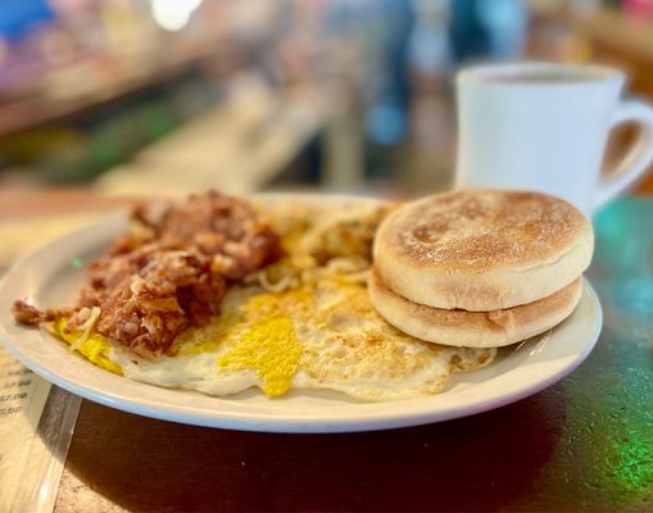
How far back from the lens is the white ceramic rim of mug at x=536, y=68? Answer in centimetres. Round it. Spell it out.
Fifty-three centimetres.

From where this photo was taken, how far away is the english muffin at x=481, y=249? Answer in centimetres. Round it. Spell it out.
Thirty-seven centimetres.

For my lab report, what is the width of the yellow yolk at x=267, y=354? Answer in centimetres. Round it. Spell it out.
Three centimetres.

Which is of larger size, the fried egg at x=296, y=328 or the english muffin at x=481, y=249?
The fried egg.

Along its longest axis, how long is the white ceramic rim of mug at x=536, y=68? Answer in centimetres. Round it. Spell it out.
Nine centimetres.

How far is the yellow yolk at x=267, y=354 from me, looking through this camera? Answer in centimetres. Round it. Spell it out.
Thirty-eight centimetres.

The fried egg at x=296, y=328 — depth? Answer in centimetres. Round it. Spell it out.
Forty centimetres.

